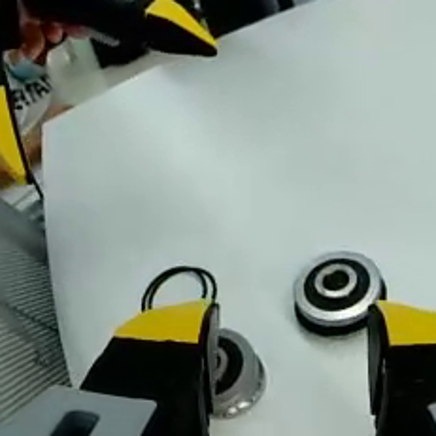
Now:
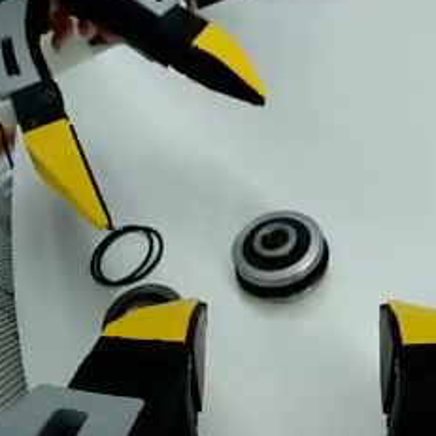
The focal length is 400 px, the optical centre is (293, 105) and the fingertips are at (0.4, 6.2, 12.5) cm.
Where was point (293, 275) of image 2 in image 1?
[355, 315]
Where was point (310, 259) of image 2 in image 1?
[371, 298]
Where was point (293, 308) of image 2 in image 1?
[353, 345]
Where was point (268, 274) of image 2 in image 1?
[330, 314]
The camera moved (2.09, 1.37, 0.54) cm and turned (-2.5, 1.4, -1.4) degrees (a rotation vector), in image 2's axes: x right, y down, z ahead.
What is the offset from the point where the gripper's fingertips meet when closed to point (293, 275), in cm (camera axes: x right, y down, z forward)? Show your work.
Match in image 1: (355, 315)
Lens distortion: too large to triangulate
Depth ≈ 15.6 cm
Right of the camera ≈ 0.0 cm
Down from the camera ≈ 7.1 cm
Offset = (right, down, depth) − fingertips = (0.0, 7.1, 15.6) − (0.4, 6.2, 12.5) = (-0.4, 0.9, 3.1) cm
Is that point where the fingertips would close? no
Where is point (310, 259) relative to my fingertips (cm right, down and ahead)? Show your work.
Match in image 1: (371, 298)
Lens distortion: too large to triangulate
Depth ≈ 16.1 cm
Right of the camera ≈ 0.7 cm
Down from the camera ≈ 6.5 cm
Offset = (right, down, depth) − fingertips = (0.7, 6.5, 16.1) − (0.4, 6.2, 12.5) = (0.3, 0.3, 3.6) cm
Is that point where the fingertips would close? no
